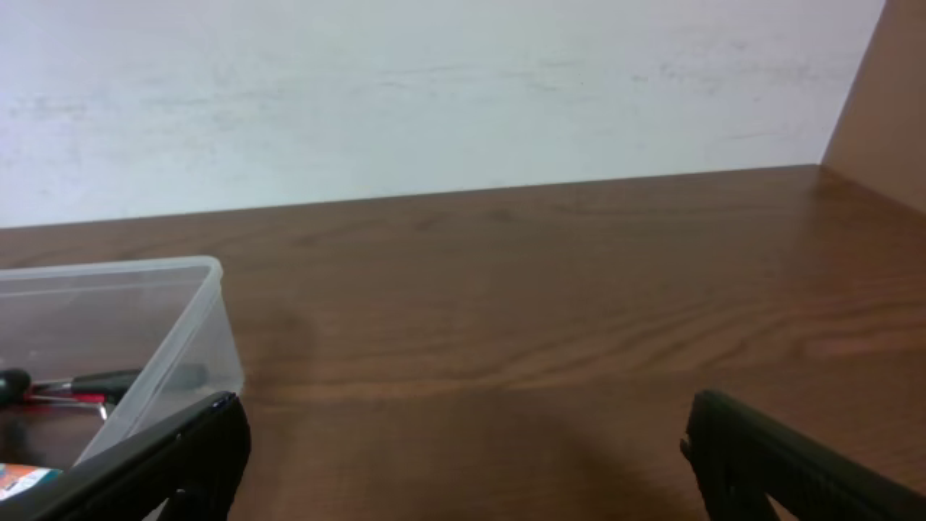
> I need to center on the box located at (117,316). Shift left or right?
Left.
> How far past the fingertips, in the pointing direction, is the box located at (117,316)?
The box located at (117,316): 20.1 cm.
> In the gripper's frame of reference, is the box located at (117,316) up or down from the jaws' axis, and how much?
The gripper should go 9.8 cm down.
